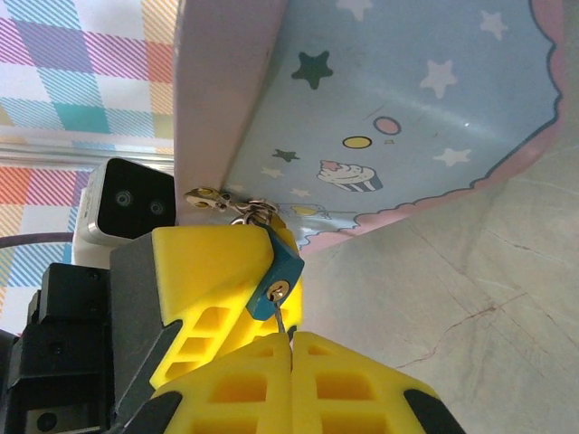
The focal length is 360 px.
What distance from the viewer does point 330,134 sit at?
3.33 inches

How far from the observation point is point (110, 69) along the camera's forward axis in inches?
23.44

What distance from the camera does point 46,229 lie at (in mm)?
739

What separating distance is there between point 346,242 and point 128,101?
611mm

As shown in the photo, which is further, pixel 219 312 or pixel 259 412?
pixel 219 312

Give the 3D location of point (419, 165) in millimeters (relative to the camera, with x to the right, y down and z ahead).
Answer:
(35, -14, 93)

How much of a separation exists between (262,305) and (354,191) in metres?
0.046

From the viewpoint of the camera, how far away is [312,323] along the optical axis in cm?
27.7

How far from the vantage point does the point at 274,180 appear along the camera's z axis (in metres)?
0.110

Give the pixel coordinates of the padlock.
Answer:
[275, 282]

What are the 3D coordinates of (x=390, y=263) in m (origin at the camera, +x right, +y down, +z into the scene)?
(0.052, 0.023, 0.177)

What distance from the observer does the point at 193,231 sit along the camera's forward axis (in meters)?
0.117

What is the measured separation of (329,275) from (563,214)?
0.162 m

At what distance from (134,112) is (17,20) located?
0.225 m

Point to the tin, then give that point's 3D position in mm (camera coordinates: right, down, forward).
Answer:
[406, 117], at (26, -22, 76)

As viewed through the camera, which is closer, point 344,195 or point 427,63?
point 427,63

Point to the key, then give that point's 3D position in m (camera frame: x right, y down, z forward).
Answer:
(280, 319), at (-0.002, 0.034, 0.120)

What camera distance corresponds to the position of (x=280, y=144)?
0.300 feet

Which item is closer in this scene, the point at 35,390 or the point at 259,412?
the point at 259,412

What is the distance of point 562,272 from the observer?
9.6cm
